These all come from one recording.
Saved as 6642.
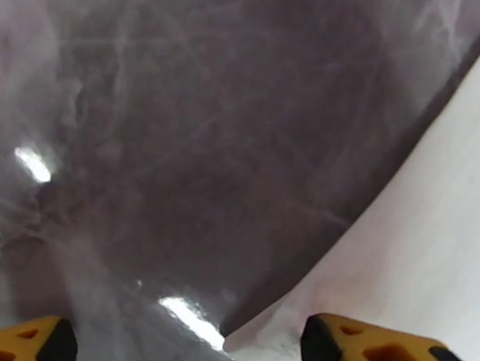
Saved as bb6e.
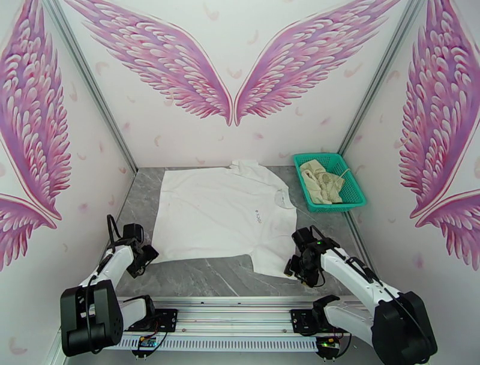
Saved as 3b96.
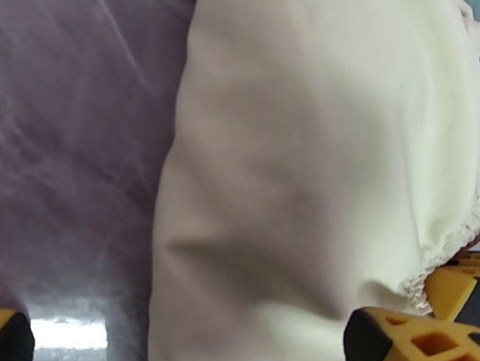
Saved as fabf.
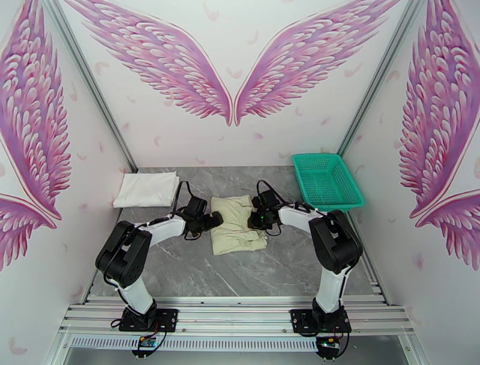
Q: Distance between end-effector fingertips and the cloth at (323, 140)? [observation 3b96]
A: around 6.0 cm
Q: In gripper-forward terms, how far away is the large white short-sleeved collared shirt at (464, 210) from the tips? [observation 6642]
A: around 1.7 cm
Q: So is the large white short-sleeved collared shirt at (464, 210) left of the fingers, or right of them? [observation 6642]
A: right
